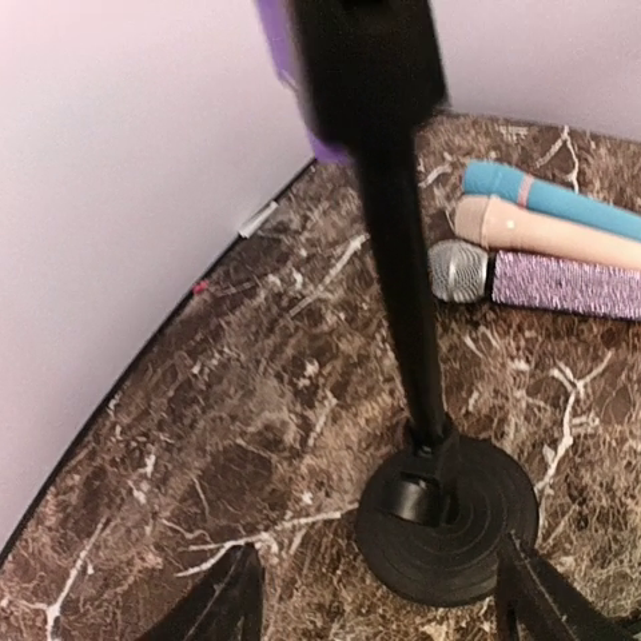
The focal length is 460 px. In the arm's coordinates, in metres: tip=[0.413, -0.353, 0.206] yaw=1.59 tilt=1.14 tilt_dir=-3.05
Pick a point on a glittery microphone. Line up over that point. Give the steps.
Glittery microphone: pixel (517, 279)
Spot straight below the gripper: (429, 618)
Gap right in the image ≈ 0.089 m
Gap up in the image ≈ 0.228 m
Image right, in the arm's axes = (cos(yaw), sin(yaw)) = (cos(1.59), sin(1.59)) = (-0.019, 1.000)
Image up, in the arm's axes = (-sin(yaw), cos(yaw)) = (-1.000, -0.019)
Move = gap right · image right + gap up · image up = 0.089 · (-0.019, 1.000) + 0.228 · (-1.000, -0.019) = (-0.230, 0.085) m
Goal = tip + move = (0.413, -0.353) + (-0.230, 0.085) = (0.183, -0.268) m
Length of the move = √((-0.230)² + 0.085²) = 0.245 m
Lined up to begin with (within 0.02 m)? 0.245 ≥ 0.02, so no
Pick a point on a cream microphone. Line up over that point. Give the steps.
Cream microphone: pixel (490, 223)
Spot straight below the gripper: (429, 618)
Gap right in the image ≈ 0.082 m
Gap up in the image ≈ 0.296 m
Image right, in the arm's axes = (cos(yaw), sin(yaw)) = (cos(1.59), sin(1.59)) = (-0.019, 1.000)
Image up, in the arm's axes = (-sin(yaw), cos(yaw)) = (-1.000, -0.019)
Move = gap right · image right + gap up · image up = 0.082 · (-0.019, 1.000) + 0.296 · (-1.000, -0.019) = (-0.298, 0.076) m
Goal = tip + move = (0.413, -0.353) + (-0.298, 0.076) = (0.115, -0.277) m
Length of the move = √((-0.298)² + 0.076²) = 0.308 m
Lined up to begin with (within 0.02 m)? 0.308 ≥ 0.02, so no
